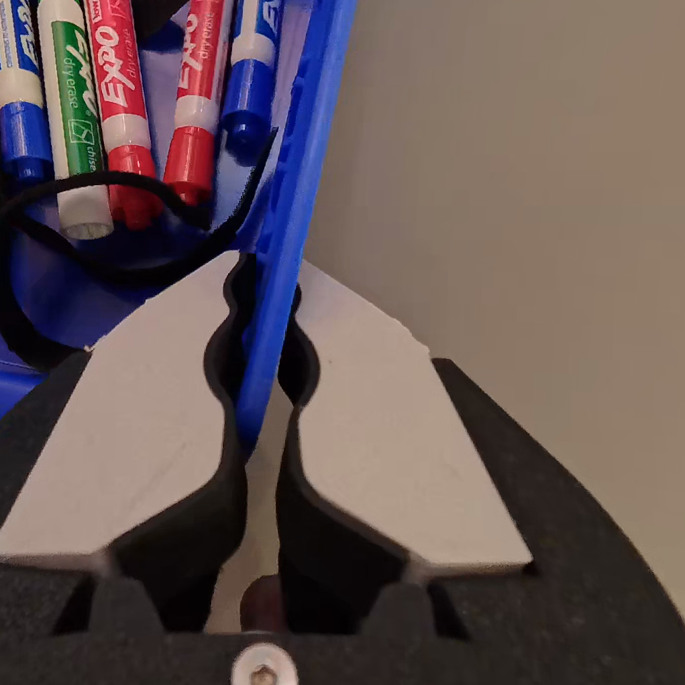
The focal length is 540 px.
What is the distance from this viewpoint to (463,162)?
21.9 cm

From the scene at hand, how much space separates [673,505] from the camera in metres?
0.21

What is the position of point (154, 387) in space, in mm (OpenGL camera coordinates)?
(-31, -7, -83)

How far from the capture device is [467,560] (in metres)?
0.07

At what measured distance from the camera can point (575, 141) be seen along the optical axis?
227 mm

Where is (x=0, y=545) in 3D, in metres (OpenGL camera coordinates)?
(-0.041, -0.024, -0.060)

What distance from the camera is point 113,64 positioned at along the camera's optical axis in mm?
173

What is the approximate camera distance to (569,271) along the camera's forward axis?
21.8 cm

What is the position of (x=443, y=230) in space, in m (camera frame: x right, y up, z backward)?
(0.036, 0.045, -0.213)

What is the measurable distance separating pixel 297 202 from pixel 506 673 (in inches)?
3.03

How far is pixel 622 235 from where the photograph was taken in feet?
0.73

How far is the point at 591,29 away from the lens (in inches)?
9.34

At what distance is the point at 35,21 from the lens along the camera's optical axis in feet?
0.60
